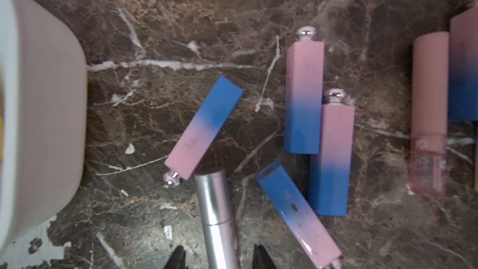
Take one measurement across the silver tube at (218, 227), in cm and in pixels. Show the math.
Actual size ~ 2.2 cm
Opposite edges: (203, 230), (234, 225)
Size in the image = sqrt((234 - 203)**2 + (230 - 225)**2) = 31 px
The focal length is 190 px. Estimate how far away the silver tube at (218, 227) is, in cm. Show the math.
Distance = focal length * actual size / size in the image = 190 * 2.2 / 31 = 13.5 cm
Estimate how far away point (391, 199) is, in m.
0.147
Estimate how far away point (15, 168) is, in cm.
8.8
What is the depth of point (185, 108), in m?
0.152
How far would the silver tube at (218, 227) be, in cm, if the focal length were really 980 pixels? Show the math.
Distance = focal length * actual size / size in the image = 980 * 2.2 / 31 = 69.5 cm
